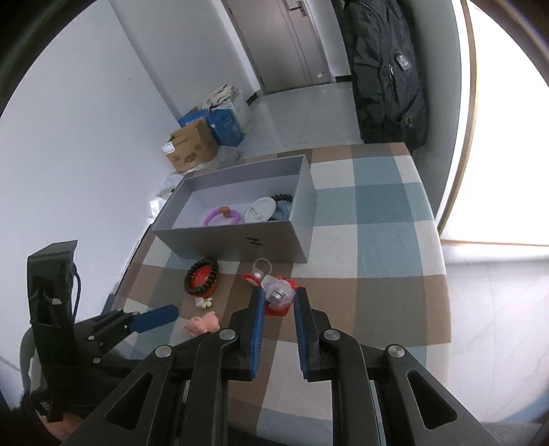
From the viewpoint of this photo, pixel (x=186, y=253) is 254 mm away.
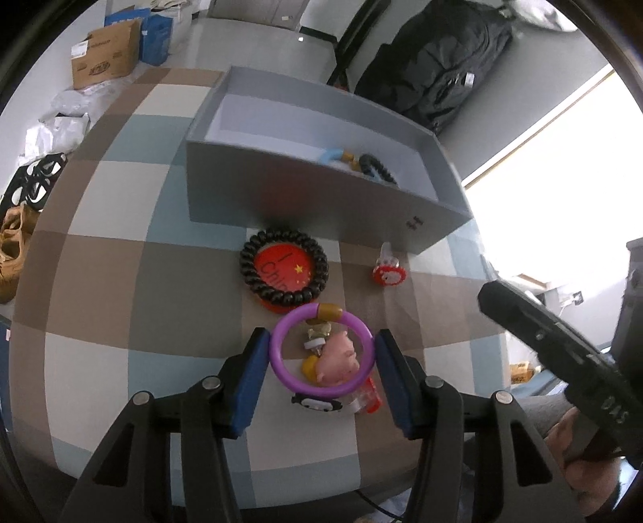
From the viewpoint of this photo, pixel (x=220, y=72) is 198 mm away.
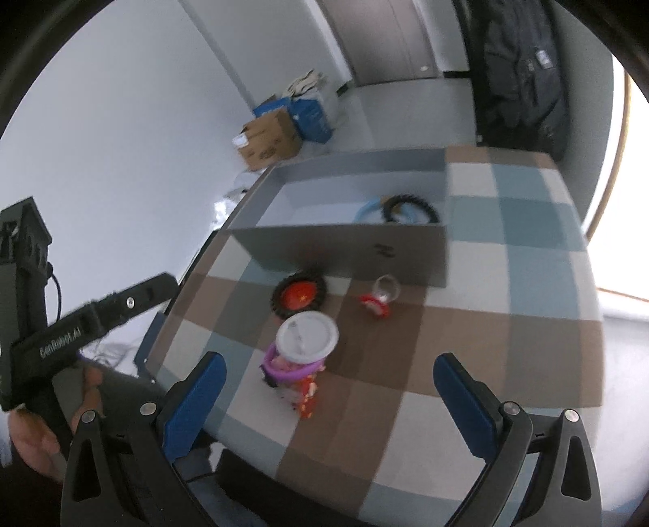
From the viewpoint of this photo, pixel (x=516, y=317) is 136 mm away.
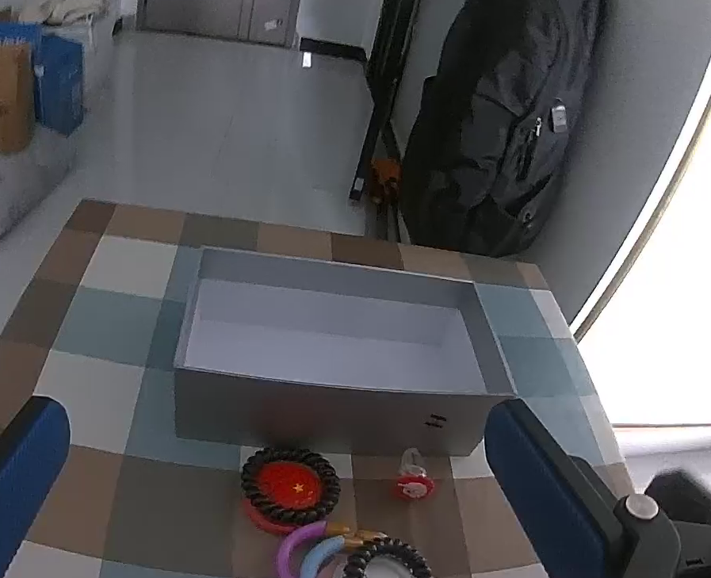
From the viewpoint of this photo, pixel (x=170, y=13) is 2105 mm away.
